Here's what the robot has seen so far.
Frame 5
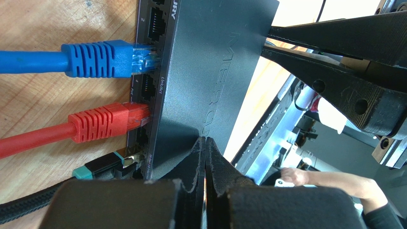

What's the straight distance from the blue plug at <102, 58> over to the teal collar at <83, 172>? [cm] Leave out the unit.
5.2
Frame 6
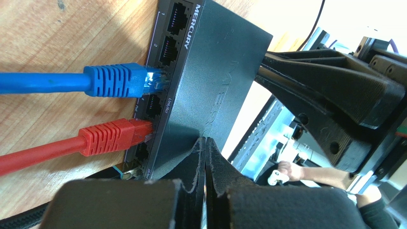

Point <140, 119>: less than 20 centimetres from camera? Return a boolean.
True
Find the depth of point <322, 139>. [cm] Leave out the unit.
13.3
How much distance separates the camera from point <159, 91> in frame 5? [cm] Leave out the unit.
9.9
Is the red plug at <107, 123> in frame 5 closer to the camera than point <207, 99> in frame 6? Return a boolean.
True
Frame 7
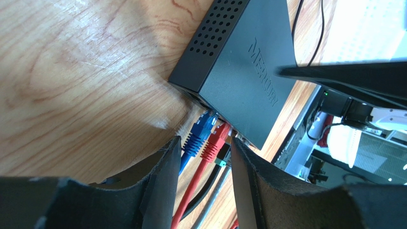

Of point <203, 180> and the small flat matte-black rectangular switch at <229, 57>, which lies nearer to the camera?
small flat matte-black rectangular switch at <229, 57>
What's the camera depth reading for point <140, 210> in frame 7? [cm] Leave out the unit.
5.9
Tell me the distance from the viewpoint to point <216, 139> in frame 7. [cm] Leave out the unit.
16.0
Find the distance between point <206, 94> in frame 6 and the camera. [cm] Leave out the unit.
12.6
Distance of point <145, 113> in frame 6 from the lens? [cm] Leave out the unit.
11.0
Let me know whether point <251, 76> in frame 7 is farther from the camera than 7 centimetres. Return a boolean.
True
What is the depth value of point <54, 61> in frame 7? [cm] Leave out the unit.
7.7
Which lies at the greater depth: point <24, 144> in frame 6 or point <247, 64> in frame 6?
point <247, 64> in frame 6
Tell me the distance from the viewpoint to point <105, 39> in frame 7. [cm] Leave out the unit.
8.8
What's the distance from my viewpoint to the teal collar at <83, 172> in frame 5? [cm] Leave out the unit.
9.1
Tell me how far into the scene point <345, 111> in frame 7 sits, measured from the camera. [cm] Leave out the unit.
51.5
